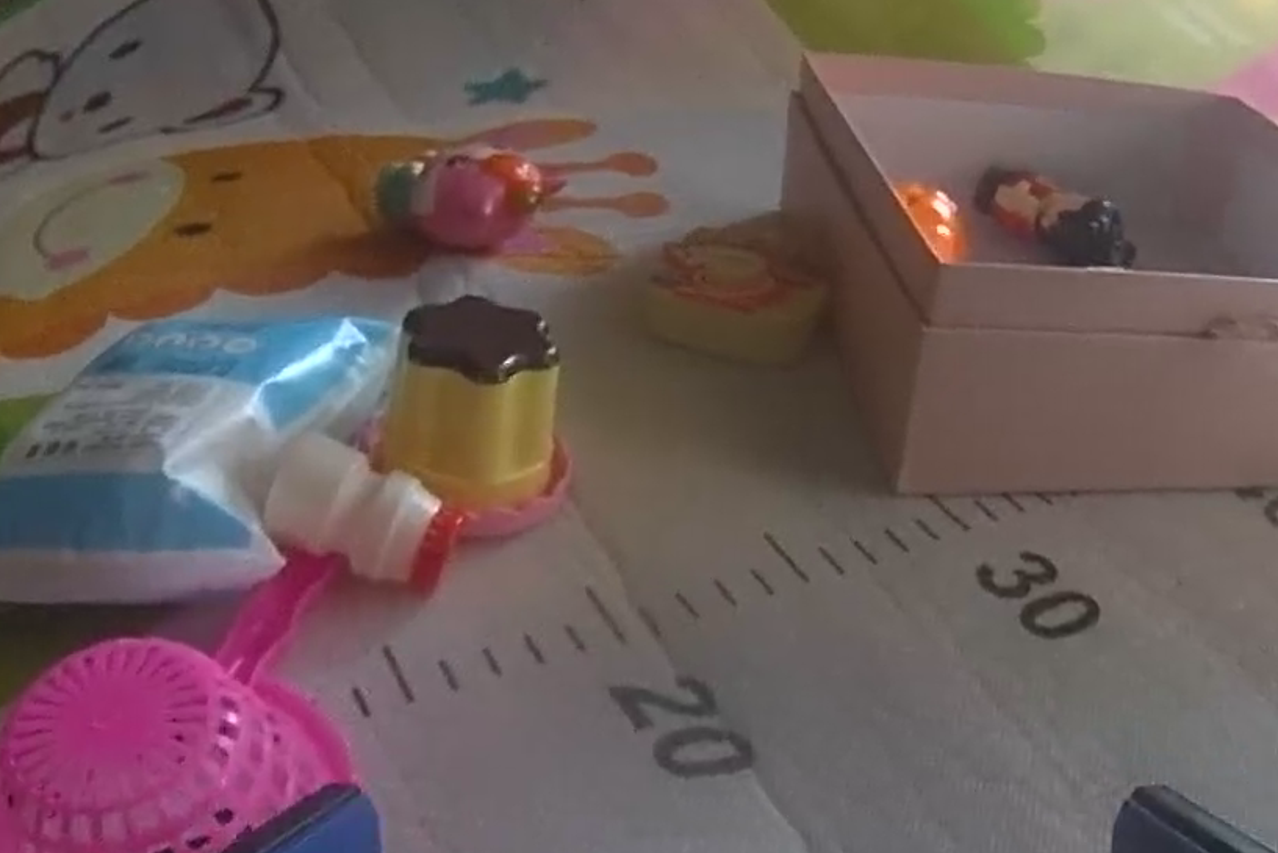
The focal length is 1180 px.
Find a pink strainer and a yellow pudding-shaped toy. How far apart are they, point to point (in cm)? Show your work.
Pink strainer: pixel (150, 745), depth ≈ 18.1 cm
Yellow pudding-shaped toy: pixel (471, 399), depth ≈ 27.1 cm
Offset in the image plane ≈ 7.7 cm
Depth offset = 27.1 - 18.1 = 9.0 cm
Distance = √(offset in the image plane² + depth offset²) = √(7.7² + 9.0²) = 11.8 cm
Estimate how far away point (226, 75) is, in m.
0.627
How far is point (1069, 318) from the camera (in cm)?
29.0
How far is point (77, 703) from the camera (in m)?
0.185
